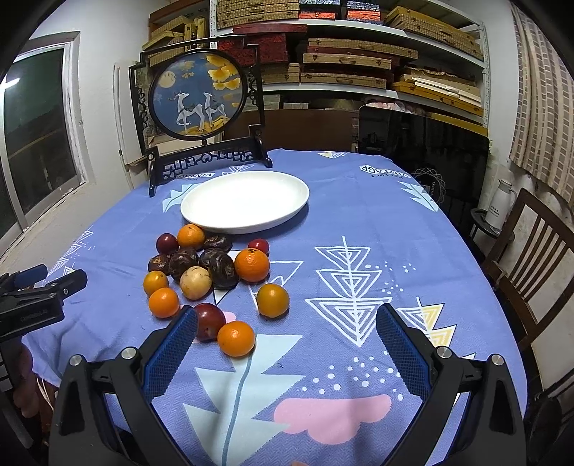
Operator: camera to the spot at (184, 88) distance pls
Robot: About 47.4 centimeters.
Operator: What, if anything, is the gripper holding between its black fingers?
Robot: The gripper does not appear to be holding anything.
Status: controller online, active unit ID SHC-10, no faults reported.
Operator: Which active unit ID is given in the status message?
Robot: The active unit ID is SHC-10.
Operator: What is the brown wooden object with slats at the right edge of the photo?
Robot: It is a wooden chair.
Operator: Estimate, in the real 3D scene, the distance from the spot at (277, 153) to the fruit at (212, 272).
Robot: About 63.8 centimeters.
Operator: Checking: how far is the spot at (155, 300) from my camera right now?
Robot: About 22.0 centimeters.
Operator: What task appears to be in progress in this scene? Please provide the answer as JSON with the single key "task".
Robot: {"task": "placing the fruit from the table into the white bowl"}
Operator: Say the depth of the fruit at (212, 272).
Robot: About 25.5 centimeters.
